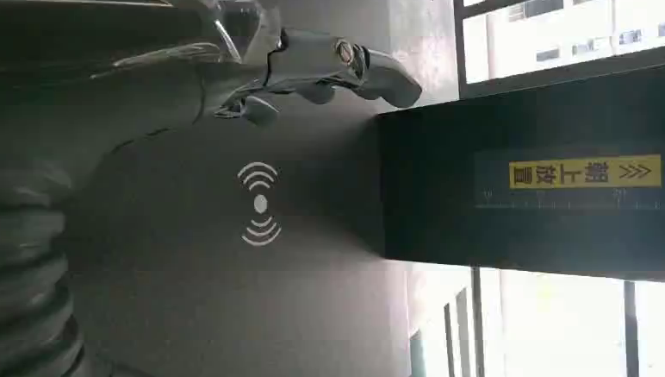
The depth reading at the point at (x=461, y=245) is 29.2 cm.
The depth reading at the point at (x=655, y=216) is 21.8 cm.
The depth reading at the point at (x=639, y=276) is 22.4 cm.
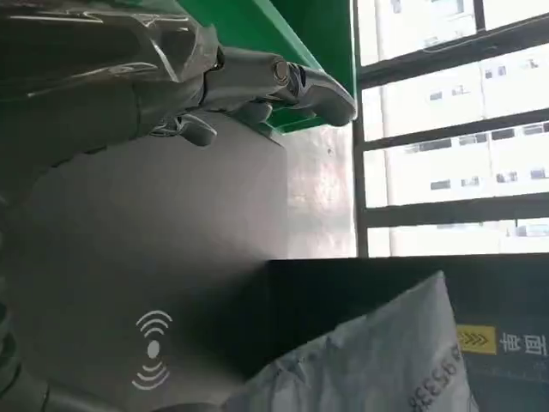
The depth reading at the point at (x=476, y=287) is 27.0 cm.
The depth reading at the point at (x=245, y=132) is 35.2 cm.
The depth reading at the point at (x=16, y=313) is 15.8 cm.
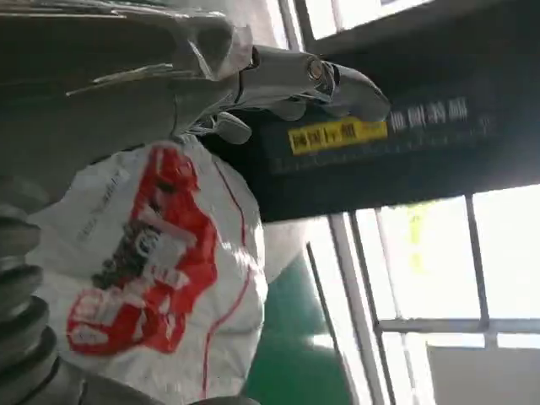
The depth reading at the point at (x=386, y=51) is 25.3 cm.
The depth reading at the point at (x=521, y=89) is 22.1 cm.
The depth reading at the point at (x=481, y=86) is 23.1 cm.
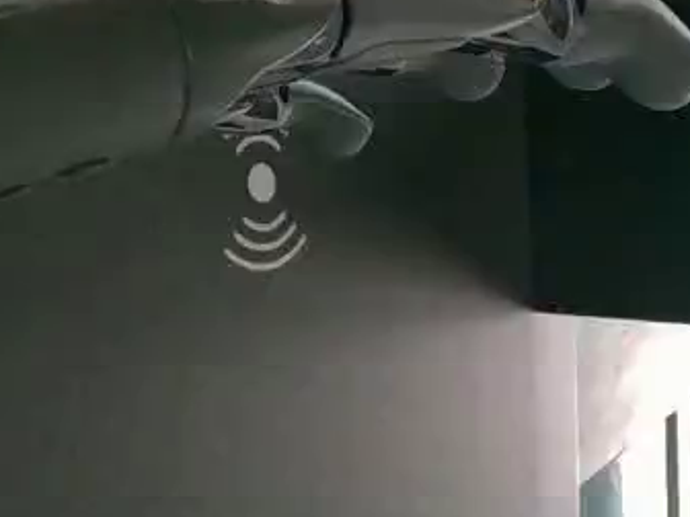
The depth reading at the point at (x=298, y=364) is 26.7 cm.
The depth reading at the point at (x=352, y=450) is 29.0 cm.
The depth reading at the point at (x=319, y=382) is 27.4 cm.
